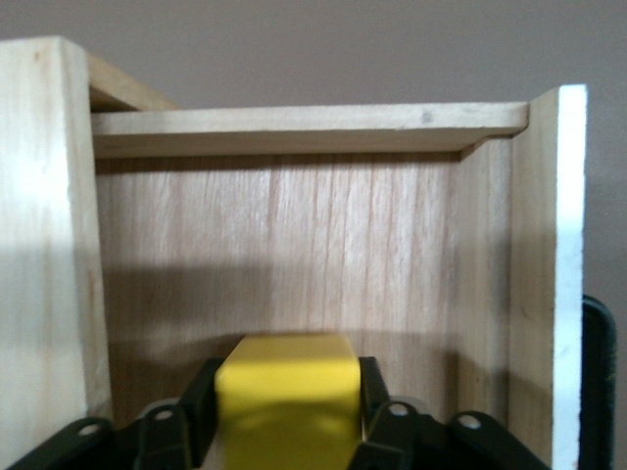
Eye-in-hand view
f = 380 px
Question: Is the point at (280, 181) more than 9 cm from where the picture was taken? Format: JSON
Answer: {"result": true}

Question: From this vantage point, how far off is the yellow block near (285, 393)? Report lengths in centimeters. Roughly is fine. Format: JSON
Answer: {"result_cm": 13}

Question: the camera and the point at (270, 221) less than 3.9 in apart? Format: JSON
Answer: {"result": false}

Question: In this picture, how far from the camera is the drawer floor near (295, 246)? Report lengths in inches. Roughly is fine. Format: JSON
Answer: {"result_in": 7}

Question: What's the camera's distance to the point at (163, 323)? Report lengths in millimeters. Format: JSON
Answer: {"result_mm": 194}

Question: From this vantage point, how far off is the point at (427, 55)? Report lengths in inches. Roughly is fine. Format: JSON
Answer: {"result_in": 12}

